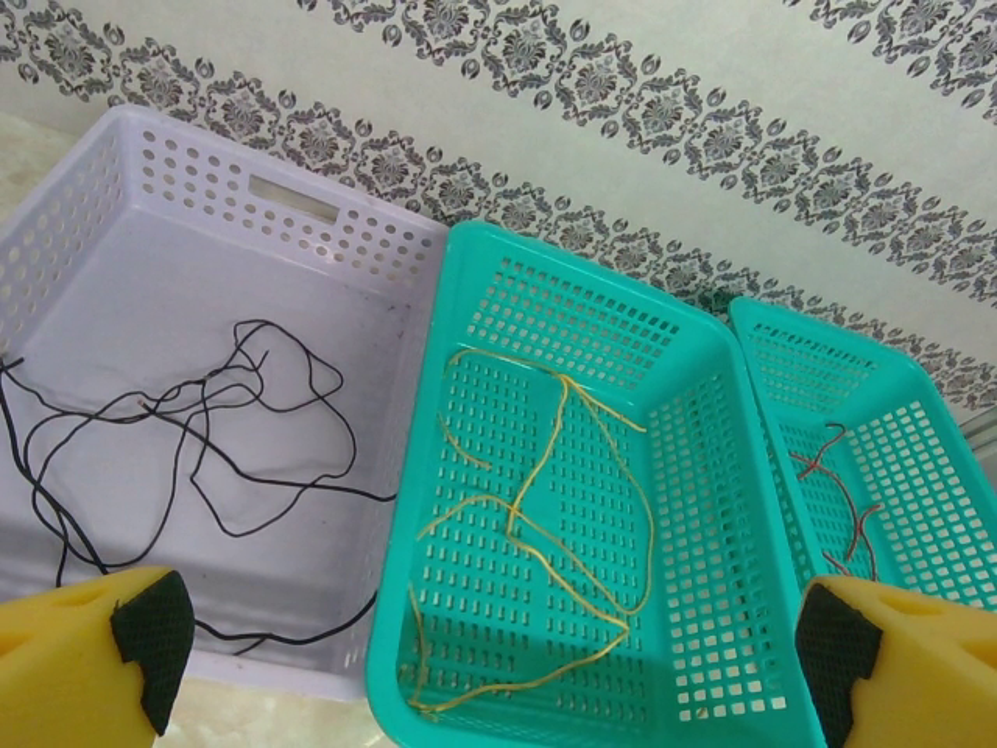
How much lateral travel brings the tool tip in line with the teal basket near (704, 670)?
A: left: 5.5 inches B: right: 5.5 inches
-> B
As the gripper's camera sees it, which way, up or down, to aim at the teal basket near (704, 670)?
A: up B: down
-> B
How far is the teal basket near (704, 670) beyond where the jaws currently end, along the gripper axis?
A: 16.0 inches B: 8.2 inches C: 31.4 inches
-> B
